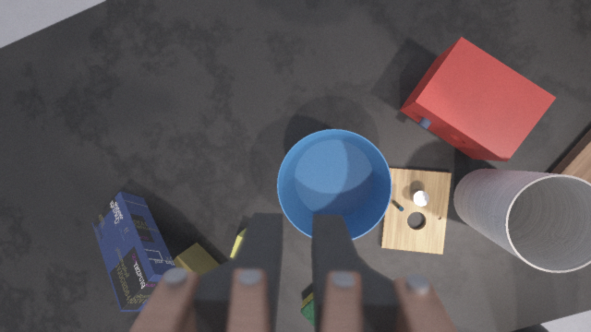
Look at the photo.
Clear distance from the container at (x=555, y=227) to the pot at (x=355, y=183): 3.4 inches
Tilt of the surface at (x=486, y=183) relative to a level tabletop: 88°
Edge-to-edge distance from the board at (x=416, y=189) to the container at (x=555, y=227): 0.3 inches
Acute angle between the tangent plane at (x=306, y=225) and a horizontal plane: 87°
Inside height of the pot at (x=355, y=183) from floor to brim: 3.2 inches
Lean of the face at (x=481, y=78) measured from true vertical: 90°
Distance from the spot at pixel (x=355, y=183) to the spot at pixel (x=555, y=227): 8.0 inches
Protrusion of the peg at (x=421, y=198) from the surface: 0.9 inches
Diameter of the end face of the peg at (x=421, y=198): 0.7 inches
